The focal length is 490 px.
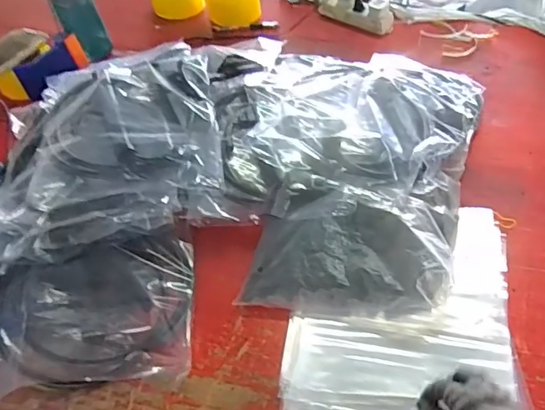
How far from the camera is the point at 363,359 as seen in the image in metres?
0.584

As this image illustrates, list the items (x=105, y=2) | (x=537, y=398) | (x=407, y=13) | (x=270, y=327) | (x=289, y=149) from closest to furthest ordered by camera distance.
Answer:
(x=537, y=398)
(x=270, y=327)
(x=289, y=149)
(x=407, y=13)
(x=105, y=2)

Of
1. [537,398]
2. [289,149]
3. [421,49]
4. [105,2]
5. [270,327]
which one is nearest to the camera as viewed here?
[537,398]

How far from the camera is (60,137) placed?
0.765m

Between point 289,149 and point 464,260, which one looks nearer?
point 464,260

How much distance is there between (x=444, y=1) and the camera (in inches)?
53.07

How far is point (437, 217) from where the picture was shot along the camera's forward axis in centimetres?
65.1

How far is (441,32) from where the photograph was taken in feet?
3.482

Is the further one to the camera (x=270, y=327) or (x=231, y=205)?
(x=231, y=205)

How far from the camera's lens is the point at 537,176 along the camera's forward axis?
734 mm

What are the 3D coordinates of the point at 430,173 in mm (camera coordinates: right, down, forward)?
(237, -47, 706)

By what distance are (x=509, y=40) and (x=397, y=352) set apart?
0.796 m

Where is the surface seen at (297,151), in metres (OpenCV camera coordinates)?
(0.040, -0.076, 0.717)

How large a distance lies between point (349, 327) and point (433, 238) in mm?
157

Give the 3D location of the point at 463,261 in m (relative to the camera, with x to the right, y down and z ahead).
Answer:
(0.269, 0.078, 0.649)

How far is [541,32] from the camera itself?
3.428 ft

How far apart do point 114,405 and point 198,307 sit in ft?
0.491

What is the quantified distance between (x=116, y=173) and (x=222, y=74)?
0.248 metres

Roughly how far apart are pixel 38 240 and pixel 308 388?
407 millimetres

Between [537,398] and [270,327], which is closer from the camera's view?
[537,398]

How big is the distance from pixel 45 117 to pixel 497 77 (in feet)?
2.677

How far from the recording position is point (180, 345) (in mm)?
605

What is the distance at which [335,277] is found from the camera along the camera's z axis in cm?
61.4
